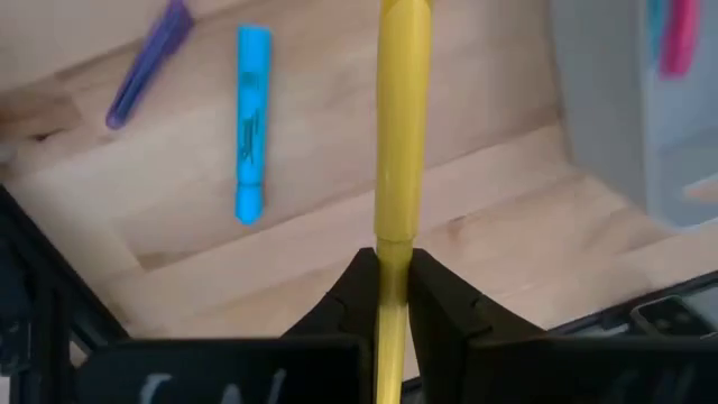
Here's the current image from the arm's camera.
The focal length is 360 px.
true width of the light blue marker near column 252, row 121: 0.7 in
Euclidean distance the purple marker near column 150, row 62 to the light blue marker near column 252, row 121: 2.5 in
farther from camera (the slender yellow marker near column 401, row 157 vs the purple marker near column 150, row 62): the purple marker
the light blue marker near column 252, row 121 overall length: 4.7 in
